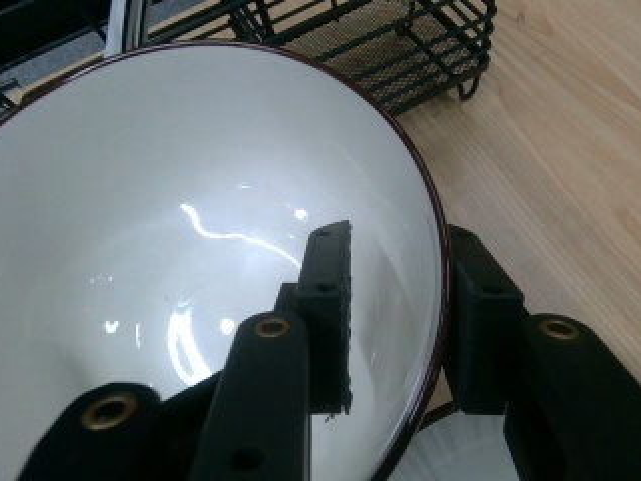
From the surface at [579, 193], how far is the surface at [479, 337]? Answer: 16.6 cm
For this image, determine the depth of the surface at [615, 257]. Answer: 18.5 cm
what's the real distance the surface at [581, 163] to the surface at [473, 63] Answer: 7.3 cm
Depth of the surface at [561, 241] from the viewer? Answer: 19.2 cm
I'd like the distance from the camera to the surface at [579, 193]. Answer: 20.1 cm
